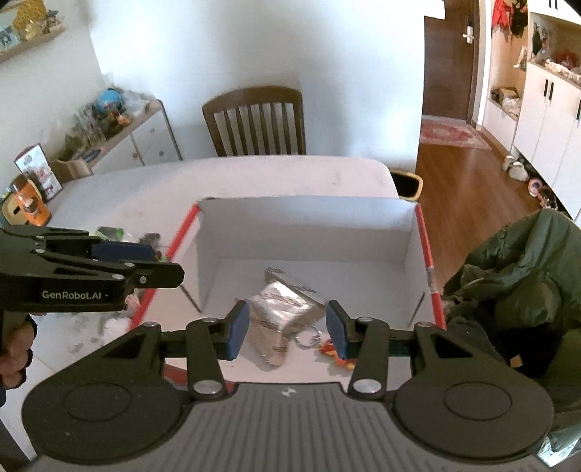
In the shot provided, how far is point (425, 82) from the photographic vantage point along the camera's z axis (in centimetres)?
213.3

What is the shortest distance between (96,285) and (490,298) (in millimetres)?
709

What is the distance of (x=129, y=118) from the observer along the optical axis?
3.530ft

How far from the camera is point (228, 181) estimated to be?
567mm

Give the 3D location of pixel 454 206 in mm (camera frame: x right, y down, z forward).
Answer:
(1083, -228, 1516)

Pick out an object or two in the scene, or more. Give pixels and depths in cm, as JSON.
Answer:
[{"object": "cardboard box", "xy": [309, 225], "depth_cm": 34.1}, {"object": "crinkled silver foil pouch", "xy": [281, 309], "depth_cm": 30.0}]

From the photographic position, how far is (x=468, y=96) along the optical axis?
2.110m

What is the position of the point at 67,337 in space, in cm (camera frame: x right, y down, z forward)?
(-38.1, 16.6, 33.3)

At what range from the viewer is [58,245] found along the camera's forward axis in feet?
0.501

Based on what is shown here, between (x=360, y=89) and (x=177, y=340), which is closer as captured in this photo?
(x=177, y=340)

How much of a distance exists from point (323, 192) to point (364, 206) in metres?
0.198

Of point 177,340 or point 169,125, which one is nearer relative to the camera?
point 177,340

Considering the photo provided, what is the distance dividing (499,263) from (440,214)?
1105 mm

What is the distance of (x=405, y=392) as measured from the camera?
5.1 cm

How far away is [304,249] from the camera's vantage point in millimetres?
372

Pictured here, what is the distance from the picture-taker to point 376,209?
0.999 ft

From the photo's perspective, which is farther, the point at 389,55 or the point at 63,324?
the point at 389,55

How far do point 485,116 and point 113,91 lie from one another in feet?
10.443
